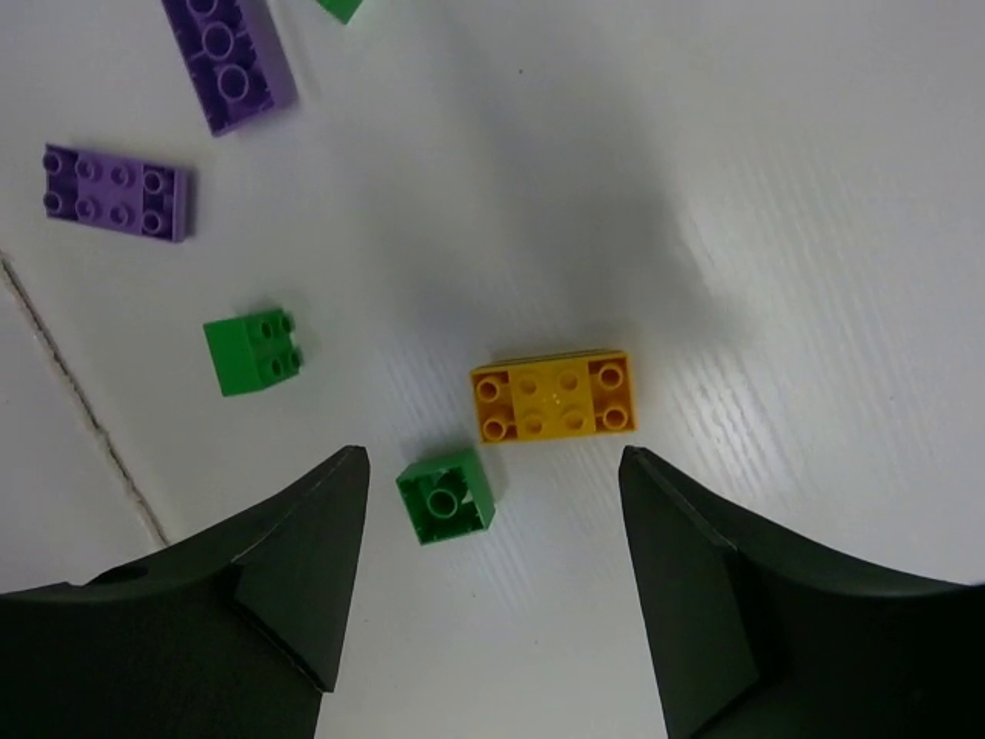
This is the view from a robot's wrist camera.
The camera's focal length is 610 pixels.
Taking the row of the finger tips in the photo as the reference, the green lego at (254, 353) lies above it.
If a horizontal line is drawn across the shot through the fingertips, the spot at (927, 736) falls below it.
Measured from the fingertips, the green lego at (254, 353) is 0.142 m away.
